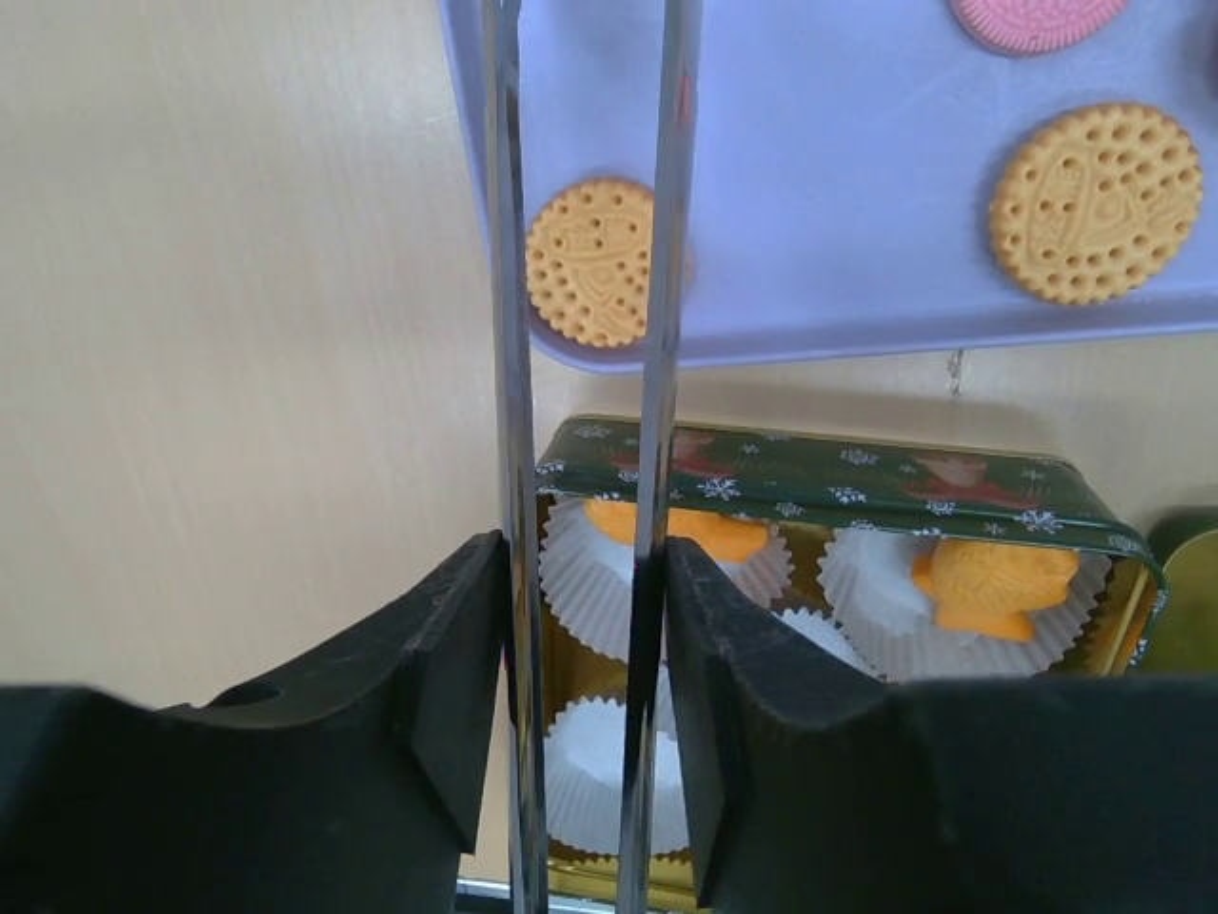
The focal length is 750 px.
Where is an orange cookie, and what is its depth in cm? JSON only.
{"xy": [1097, 200], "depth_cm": 18.4}
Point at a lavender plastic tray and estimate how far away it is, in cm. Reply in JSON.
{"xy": [861, 132], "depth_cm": 19.6}
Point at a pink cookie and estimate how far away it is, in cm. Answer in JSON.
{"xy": [1013, 27], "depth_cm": 17.5}
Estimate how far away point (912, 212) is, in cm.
20.2
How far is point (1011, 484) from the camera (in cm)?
20.6
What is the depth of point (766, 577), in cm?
23.2
